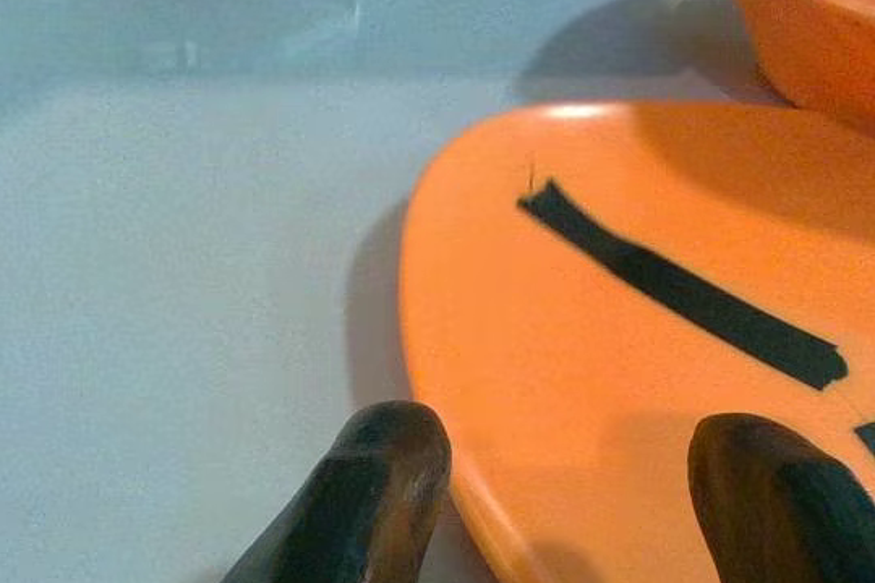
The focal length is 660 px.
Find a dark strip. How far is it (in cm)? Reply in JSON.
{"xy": [768, 339], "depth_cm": 17.1}
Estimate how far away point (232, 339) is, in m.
0.156
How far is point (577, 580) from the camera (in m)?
0.112
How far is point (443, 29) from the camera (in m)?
0.261
